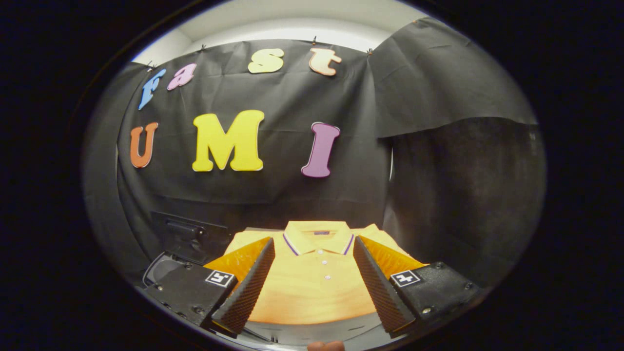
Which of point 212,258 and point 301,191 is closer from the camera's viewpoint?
point 212,258

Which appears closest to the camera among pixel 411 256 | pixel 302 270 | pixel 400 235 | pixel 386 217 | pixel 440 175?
pixel 302 270

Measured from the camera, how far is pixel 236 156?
0.643 meters

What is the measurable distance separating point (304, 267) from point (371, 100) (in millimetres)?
884

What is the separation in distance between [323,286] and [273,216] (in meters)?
0.599

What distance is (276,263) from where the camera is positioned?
240 millimetres

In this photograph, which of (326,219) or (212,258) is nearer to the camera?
(212,258)

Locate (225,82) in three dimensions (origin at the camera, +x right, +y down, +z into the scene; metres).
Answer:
(-0.483, -0.577, 0.568)

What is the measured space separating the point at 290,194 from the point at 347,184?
0.938 feet

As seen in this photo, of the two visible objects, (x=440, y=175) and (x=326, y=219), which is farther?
(x=326, y=219)

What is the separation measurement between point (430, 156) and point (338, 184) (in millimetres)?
470

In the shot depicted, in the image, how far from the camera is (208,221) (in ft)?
2.137

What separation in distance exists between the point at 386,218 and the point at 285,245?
1.929 ft

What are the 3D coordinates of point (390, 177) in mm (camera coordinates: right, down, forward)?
(364, -1, 717)

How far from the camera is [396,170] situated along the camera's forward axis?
0.681m

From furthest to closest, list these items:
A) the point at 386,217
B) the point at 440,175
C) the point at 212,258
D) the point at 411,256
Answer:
1. the point at 386,217
2. the point at 411,256
3. the point at 440,175
4. the point at 212,258

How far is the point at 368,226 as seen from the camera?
0.402 m

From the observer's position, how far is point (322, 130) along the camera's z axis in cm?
72.5

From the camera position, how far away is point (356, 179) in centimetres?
75.8

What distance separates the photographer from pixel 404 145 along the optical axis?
61.9cm

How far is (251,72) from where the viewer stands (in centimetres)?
59.6

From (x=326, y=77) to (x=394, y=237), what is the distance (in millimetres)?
1027

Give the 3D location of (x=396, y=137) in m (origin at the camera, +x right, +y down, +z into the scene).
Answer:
(0.386, -0.224, 0.669)
